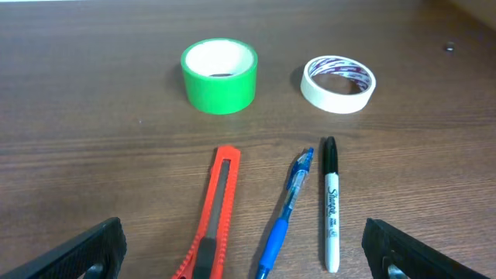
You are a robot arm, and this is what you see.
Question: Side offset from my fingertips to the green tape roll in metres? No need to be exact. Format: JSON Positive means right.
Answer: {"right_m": -0.04}

